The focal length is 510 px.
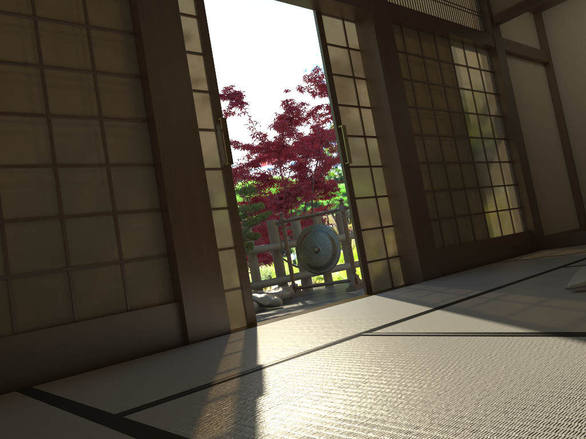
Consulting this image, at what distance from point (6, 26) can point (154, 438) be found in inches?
85.7

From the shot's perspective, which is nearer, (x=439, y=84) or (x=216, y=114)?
(x=216, y=114)

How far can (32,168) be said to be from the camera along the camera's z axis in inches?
93.4

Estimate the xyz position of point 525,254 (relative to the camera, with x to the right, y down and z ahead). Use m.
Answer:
(2.37, 0.35, 5.17)

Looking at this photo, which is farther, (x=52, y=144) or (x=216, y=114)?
(x=216, y=114)

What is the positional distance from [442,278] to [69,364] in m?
2.69

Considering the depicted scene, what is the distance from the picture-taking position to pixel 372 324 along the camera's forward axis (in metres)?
2.20

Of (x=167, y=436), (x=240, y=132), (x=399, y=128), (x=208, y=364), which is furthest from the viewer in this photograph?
(x=240, y=132)

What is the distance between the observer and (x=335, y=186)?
851cm

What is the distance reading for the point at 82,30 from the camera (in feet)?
8.66

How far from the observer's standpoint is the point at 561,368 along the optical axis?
43.5 inches

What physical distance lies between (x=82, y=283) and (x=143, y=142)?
0.82m

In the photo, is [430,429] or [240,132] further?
[240,132]

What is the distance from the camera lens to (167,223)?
8.83 feet

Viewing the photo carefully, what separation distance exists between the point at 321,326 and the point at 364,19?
283 cm

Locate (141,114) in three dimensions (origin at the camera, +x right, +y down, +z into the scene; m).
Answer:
(-0.83, -0.57, 2.77)

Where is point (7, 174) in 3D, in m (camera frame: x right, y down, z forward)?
(-1.29, -0.20, 2.30)

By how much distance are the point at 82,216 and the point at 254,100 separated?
342 inches

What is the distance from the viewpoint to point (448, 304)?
2.40 meters

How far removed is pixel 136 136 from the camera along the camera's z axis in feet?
8.96

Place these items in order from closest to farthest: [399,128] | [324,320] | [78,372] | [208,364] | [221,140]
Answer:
[208,364] < [78,372] < [324,320] < [221,140] < [399,128]

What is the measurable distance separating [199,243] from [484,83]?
3937 millimetres

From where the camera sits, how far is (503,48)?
557 centimetres
